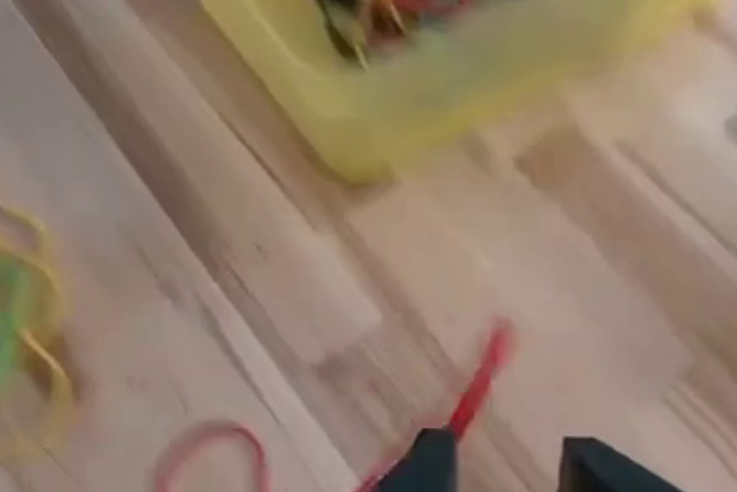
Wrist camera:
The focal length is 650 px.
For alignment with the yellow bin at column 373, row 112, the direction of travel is left.
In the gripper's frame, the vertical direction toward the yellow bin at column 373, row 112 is up.
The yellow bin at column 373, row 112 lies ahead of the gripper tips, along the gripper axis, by 155 mm.
